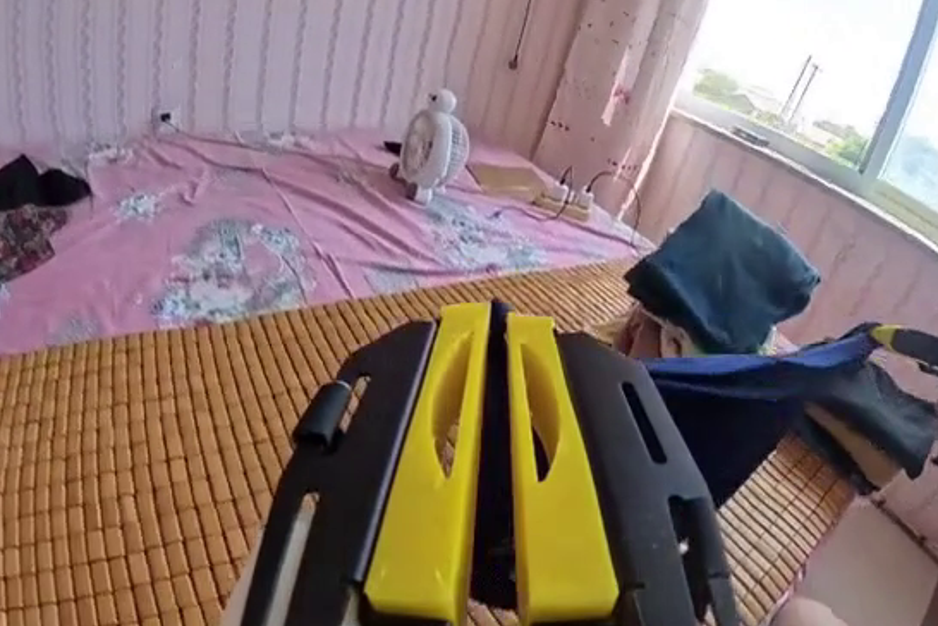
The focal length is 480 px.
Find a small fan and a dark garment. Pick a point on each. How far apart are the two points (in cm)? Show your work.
Small fan: at (435, 143), depth ≈ 120.0 cm
Dark garment: at (722, 274), depth ≈ 74.6 cm
Offset in the image plane ≈ 65.0 cm
Depth offset = 120.0 - 74.6 = 45.4 cm
Distance = sqrt(offset in the image plane^2 + depth offset^2) = sqrt(65.0^2 + 45.4^2) = 79.3 cm
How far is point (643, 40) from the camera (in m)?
1.72
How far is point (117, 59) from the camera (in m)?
1.10
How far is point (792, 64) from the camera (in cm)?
149.5
